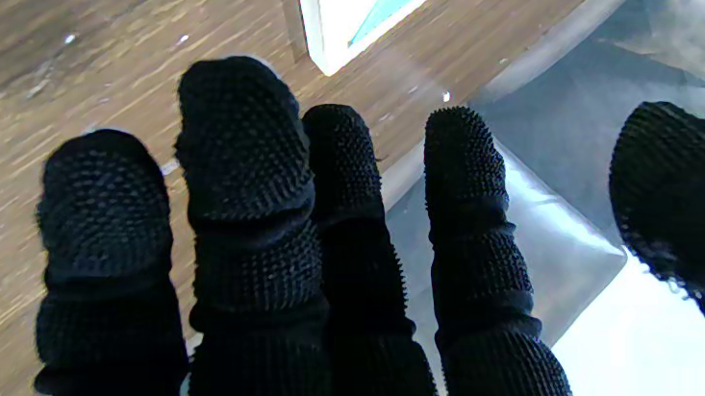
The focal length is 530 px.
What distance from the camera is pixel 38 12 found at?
104 mm

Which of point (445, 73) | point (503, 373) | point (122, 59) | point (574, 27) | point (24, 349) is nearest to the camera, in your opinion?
point (503, 373)

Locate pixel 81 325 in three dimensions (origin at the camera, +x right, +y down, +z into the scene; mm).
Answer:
(-40, 19, 79)

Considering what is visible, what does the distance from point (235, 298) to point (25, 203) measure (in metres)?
0.107

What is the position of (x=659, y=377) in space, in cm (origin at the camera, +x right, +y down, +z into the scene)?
(26.7, 15.5, 47.5)

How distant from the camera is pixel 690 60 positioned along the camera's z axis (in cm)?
60.5

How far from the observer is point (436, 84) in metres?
0.377

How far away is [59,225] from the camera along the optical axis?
0.072 meters

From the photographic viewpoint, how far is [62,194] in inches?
2.76

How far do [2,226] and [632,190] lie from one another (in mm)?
157

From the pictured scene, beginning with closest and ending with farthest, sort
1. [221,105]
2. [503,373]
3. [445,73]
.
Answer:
[221,105] < [503,373] < [445,73]

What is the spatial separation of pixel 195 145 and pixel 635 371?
512 millimetres

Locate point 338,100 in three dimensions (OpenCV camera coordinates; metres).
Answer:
(-0.007, -0.049, 0.259)

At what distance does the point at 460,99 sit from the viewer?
19.06 inches

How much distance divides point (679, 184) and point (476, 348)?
54 millimetres

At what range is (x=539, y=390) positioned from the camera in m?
0.104

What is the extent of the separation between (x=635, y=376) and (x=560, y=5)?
0.341 metres

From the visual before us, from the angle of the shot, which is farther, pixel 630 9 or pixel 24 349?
pixel 630 9

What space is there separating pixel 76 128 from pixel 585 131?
511 millimetres

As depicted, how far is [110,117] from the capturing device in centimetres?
14.5

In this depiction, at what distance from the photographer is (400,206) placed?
511 millimetres

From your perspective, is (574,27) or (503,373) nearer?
(503,373)
